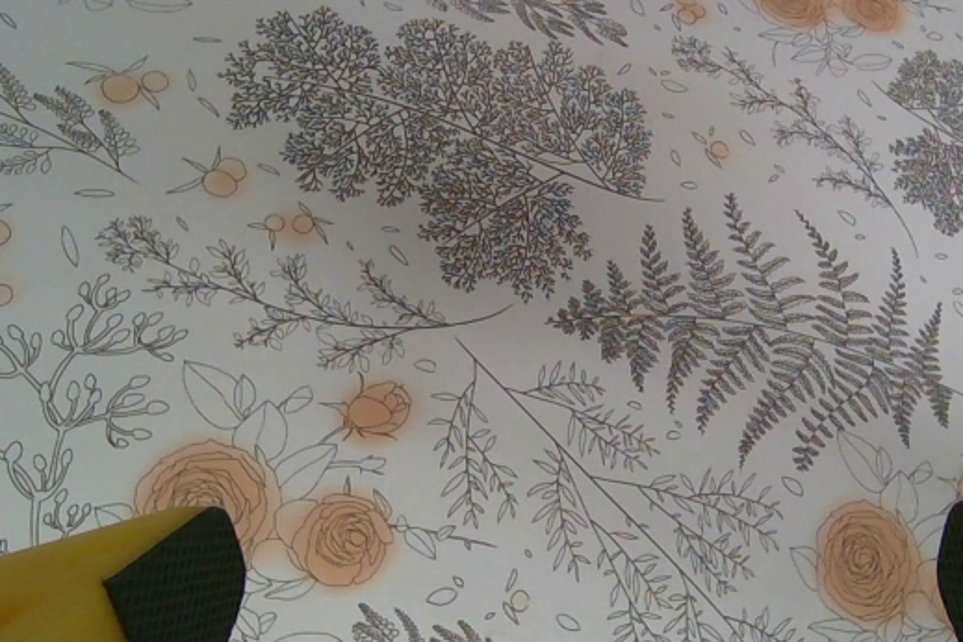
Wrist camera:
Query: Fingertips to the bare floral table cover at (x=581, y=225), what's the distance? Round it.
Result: approximately 0.18m
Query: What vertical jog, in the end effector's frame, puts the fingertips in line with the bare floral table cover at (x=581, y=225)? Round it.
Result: down: 0.03m
